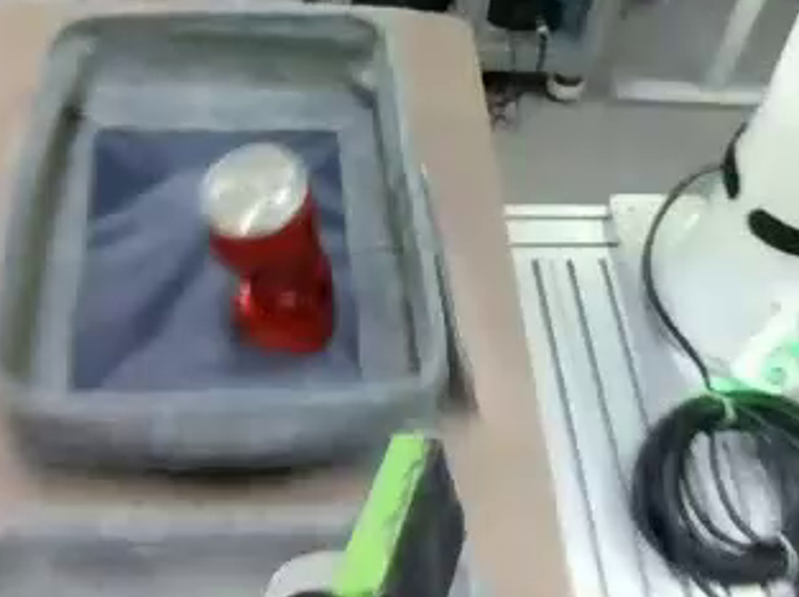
The width of the red can at (256,187) is 0.048 metres.
